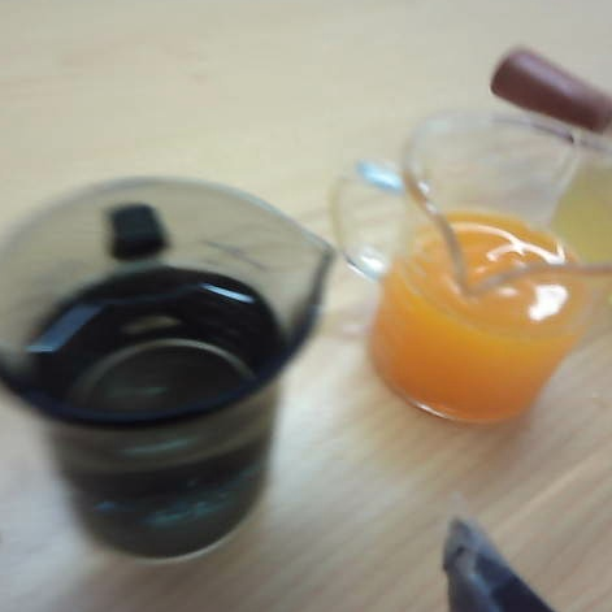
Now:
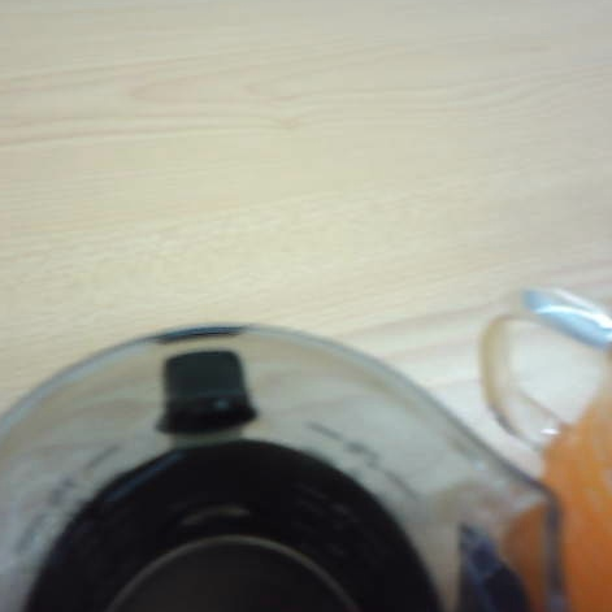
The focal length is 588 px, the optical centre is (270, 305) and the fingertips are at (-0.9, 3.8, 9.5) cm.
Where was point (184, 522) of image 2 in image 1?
[130, 329]
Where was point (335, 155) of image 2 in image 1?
[234, 98]
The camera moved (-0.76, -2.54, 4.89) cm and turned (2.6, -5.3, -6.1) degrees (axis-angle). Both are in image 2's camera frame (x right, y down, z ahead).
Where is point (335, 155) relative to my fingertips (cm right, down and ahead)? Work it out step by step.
Match in image 1: (234, 98)
Lens distortion: small
Corrected for the turn = (234, 98) rotated by (-2.6, 5.3, 6.1) degrees = (309, 128)
Shift in y = 128 - 155 = -27 px
Pixels from centre = 128 - 305 = -177 px
Depth = (focal length * move down - pixels from centre * move ahead) / shift = (588 * (-2.54) - (-177) * 4.89) / (-27) = (-1493.52 - (-865.53)) / (-27) = -627.99 / (-27) = 23.3 cm
Right of the camera = (x - centre x) * depth / focal length = (335 - 270) * 23.3 / 588 = 2.6 cm
Down from the camera = (y - centre y) * depth / focal length = (155 - 305) * 23.3 / 588 = -5.9 cm
From the fingertips = (right, down, depth) - fingertips = (2.6, -5.9, 23.3) - (-0.9, 3.8, 9.5) = (3.5, -9.7, 13.8) cm
Would the fingertips close on that exact spot? no
